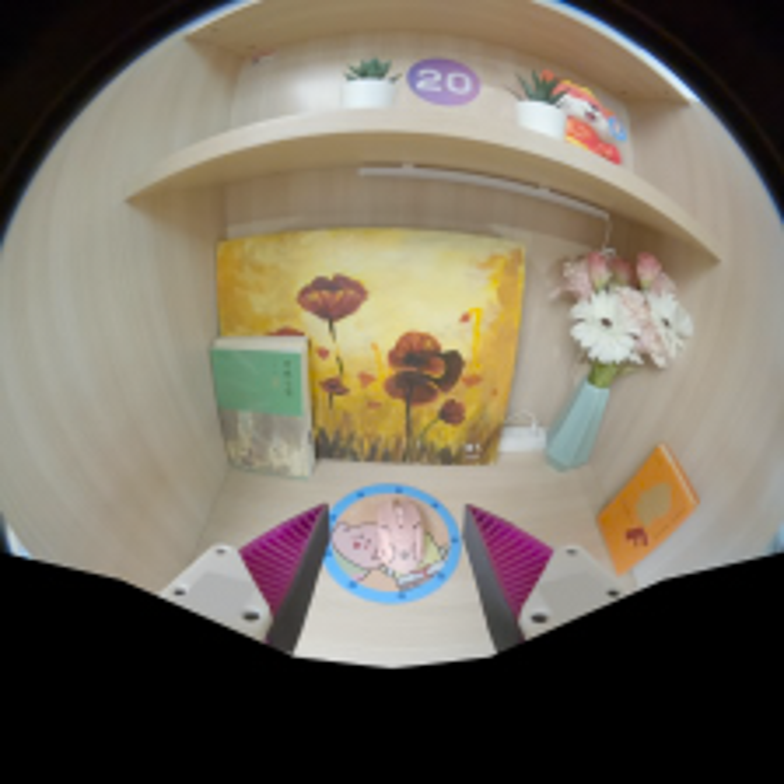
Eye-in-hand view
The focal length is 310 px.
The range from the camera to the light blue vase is 19 in.
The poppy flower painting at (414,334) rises 15 in from the shelf.
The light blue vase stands 7 in high.
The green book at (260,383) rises 9 in from the shelf.
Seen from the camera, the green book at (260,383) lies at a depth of 18 in.
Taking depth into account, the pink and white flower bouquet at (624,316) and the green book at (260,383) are 22 in apart.
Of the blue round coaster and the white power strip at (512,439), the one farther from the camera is the white power strip.
